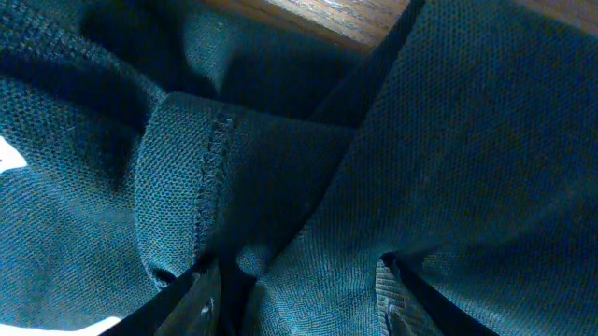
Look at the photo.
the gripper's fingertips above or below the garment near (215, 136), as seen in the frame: below
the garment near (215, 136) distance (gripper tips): 2 inches
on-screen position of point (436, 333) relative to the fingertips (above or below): below
